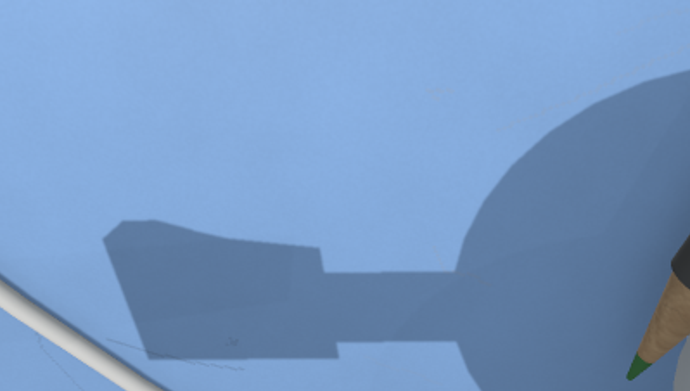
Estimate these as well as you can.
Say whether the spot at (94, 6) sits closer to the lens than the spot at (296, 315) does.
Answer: Yep.
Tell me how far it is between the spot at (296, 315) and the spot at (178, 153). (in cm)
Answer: 4.3 cm.
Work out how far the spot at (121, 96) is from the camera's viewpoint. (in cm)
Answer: 12.6 cm.
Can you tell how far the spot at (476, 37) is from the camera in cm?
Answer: 11.2 cm.
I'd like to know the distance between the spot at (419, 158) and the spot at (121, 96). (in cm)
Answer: 5.3 cm.
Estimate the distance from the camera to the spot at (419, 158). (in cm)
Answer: 12.5 cm.
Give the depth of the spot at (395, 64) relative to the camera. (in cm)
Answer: 11.6 cm.
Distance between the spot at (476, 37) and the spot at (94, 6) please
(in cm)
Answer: 6.1 cm.
